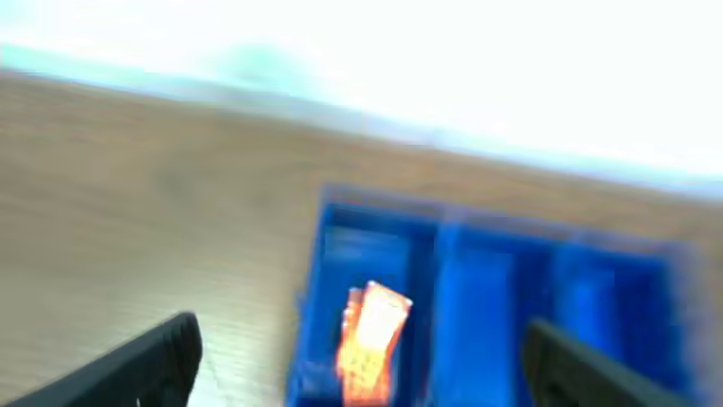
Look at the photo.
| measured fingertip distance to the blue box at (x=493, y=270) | 0.286 meters |
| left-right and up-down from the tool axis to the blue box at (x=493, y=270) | right 0.119 meters / down 0.138 meters |
